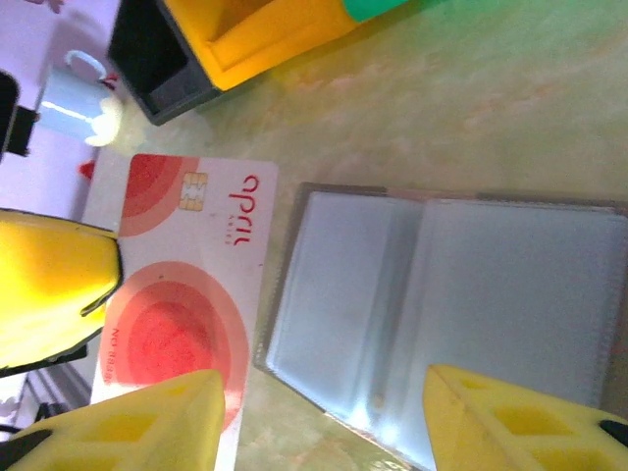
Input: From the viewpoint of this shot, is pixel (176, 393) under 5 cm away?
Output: no
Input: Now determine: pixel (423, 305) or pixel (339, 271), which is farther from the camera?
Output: pixel (339, 271)
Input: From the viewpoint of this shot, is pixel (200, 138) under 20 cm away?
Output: no
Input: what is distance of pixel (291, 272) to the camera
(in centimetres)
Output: 19.9
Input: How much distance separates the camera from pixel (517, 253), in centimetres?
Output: 12.2
